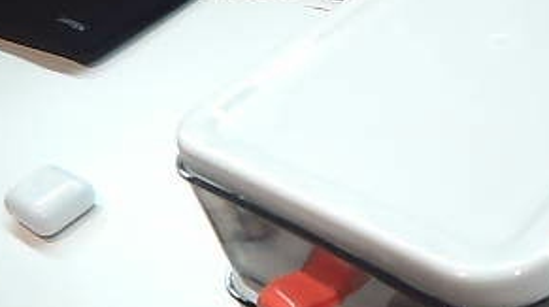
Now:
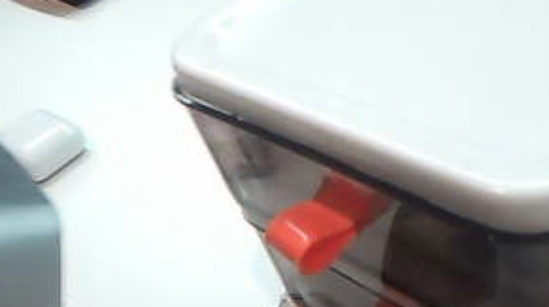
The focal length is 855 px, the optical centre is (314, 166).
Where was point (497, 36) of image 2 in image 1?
[465, 128]
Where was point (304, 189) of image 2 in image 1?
[293, 258]
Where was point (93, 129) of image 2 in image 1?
[102, 185]
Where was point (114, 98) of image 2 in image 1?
[117, 156]
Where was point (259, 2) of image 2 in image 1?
[255, 88]
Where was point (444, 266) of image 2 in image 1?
out of view
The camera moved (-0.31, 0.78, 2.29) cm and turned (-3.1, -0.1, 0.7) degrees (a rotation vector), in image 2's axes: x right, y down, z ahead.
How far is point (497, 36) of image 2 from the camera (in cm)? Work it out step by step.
In image 1: (465, 128)
Lens distortion: small
Corrected for the turn = (465, 128) rotated by (3.1, 0.1, -0.7) degrees = (466, 80)
Parallax in y = 80 - 36 = 44 px
Pixels from centre = 80 - 166 = -86 px
Depth = (focal length · move down - pixels from centre · move ahead) / parallax = (855 · 0.78 - (-86) · 2.29) / 44 = (666.9 - (-196.94)) / 44 = 863.84 / 44 = 19.6 cm
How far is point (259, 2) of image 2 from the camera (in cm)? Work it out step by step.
In image 1: (255, 88)
Lens distortion: small
Corrected for the turn = (255, 88) rotated by (3.1, 0.1, -0.7) degrees = (255, 42)
Parallax in y = 42 - 2 = 40 px
Pixels from centre = 42 - 166 = -124 px
Depth = (focal length · move down - pixels from centre · move ahead) / parallax = (855 · 0.78 - (-124) · 2.29) / 40 = (666.9 - (-283.96)) / 40 = 950.86 / 40 = 23.8 cm
